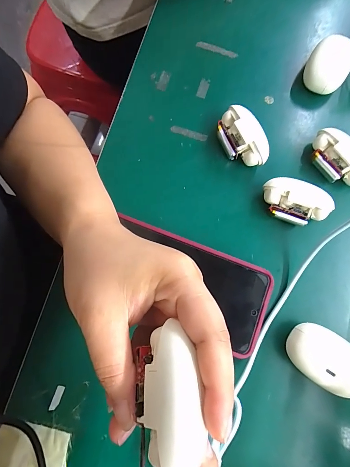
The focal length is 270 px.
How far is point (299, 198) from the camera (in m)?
0.247
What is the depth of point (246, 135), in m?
0.258
